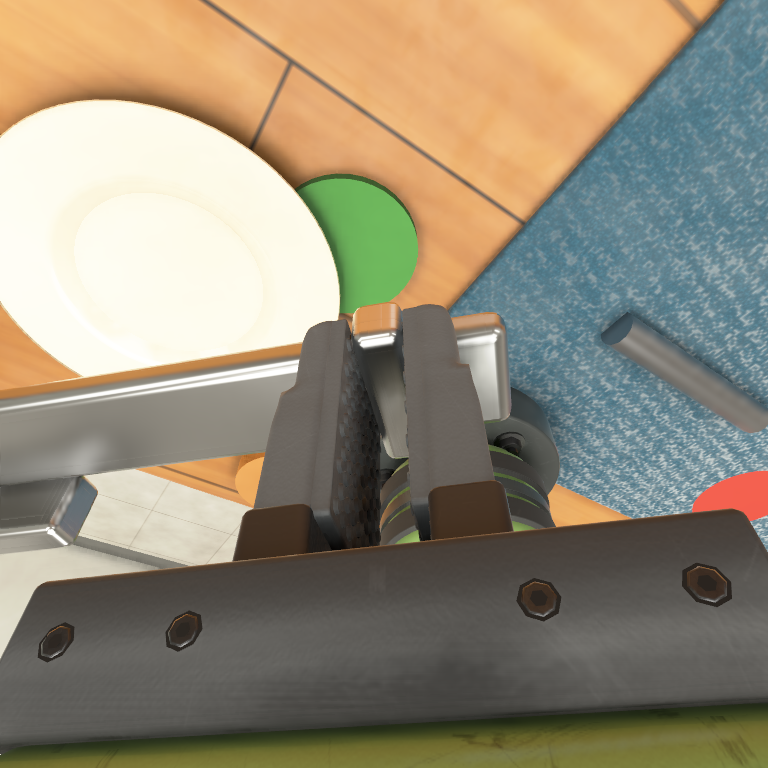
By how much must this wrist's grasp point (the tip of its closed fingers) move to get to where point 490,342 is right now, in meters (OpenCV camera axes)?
(0.024, -0.007, -0.007)

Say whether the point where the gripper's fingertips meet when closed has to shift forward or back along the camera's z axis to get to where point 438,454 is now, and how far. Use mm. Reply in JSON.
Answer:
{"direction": "back", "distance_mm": 47}

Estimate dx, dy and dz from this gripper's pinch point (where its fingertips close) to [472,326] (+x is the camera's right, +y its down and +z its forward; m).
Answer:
(0.020, -0.011, -0.006)

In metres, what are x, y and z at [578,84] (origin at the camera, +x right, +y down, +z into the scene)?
(0.108, -0.167, 0.290)

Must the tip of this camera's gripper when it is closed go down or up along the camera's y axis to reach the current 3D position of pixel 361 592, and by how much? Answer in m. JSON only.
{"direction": "down", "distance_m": 0.028}

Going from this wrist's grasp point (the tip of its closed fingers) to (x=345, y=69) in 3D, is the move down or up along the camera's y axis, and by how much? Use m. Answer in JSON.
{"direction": "up", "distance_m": 0.169}

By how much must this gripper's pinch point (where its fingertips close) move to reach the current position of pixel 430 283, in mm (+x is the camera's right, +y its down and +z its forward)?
(32, -70, 246)

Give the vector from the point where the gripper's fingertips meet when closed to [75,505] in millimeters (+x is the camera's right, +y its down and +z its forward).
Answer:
(-97, 40, 30)

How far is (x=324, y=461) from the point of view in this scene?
8.9 centimetres

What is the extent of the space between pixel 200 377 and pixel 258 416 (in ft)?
0.06

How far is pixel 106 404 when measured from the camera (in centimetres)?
14.0

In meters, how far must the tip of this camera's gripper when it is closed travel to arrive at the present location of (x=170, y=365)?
0.06

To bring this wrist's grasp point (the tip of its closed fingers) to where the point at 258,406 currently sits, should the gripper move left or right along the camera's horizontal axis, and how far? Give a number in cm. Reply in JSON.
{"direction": "left", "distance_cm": 3.5}

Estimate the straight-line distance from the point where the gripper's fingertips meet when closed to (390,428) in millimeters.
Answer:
15

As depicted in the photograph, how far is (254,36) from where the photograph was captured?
274 mm

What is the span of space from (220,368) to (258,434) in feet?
0.08

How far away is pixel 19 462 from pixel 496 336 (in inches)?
5.75

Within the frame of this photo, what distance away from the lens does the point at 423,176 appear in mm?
324

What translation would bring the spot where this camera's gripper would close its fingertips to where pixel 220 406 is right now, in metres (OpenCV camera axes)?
(-0.046, 0.009, 0.009)

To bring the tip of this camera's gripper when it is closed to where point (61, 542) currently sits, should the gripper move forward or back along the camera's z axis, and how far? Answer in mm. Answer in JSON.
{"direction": "forward", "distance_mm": 25}
